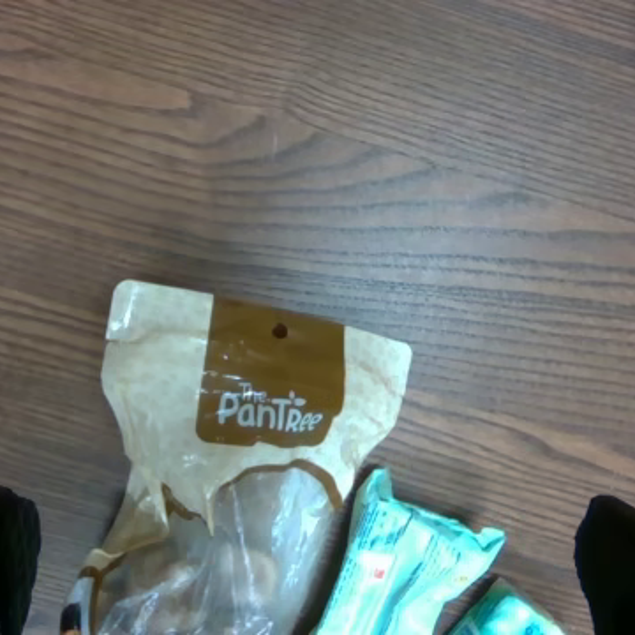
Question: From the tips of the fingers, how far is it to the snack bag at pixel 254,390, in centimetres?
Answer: About 16.0 cm.

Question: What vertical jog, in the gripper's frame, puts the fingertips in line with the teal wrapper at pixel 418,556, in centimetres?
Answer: Down: 15.3 cm.

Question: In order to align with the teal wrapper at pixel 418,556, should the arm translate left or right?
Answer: Right.

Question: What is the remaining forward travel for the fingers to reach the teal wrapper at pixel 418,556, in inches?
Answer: About 5.0 in.

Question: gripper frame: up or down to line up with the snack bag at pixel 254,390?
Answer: Down.

